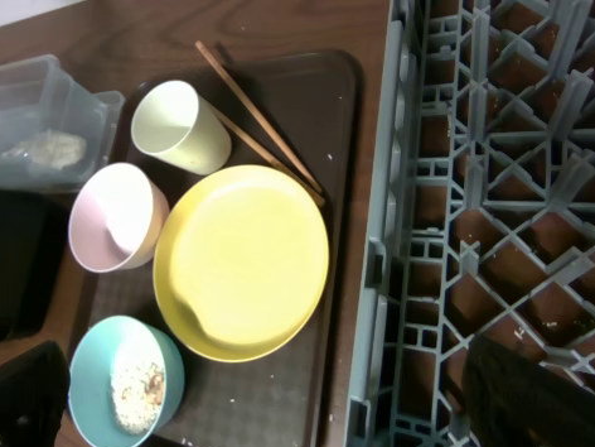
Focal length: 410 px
Q: in this photo, which way does the brown serving tray near (248, 412) have to slide to end up at the light blue bowl near (119, 330): right or left?
Options: left | right
A: left
Q: Using the wrist camera's axes, express the position of the yellow plate near (242, 244) relative to the brown serving tray near (248, 412) as left/right, up/down and forward/back distances.
Options: left 0.007 m; up 0.146 m; forward 0.041 m | left 0.007 m; down 0.146 m; forward 0.041 m
A: left 0.007 m; up 0.146 m; forward 0.041 m
Q: Image-space vertical direction needed to move the light blue bowl near (119, 330) onto the brown serving tray near (248, 412): up or down?
Options: up | down
A: down
